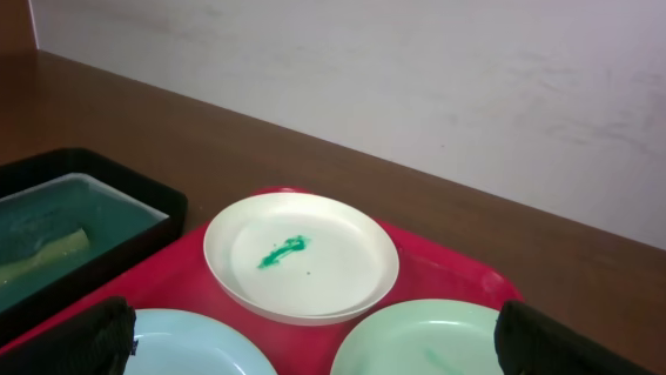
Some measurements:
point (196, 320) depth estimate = 11 in.
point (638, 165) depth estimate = 21 in.
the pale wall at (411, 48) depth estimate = 23 in.
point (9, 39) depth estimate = 33 in.
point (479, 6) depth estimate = 21 in.
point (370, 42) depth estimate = 23 in.
